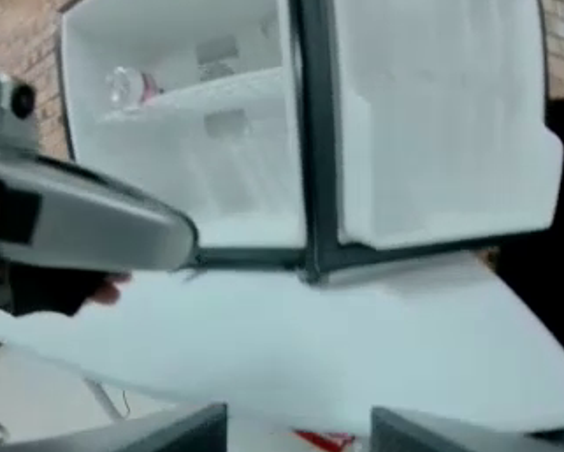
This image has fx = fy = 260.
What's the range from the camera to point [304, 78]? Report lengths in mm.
Point [304, 78] appears at a camera distance of 245 millimetres.

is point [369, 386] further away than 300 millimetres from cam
no

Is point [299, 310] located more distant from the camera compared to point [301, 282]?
no

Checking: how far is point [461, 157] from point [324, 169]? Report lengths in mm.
The estimated distance from point [324, 169] to point [461, 157] is 184 millimetres.

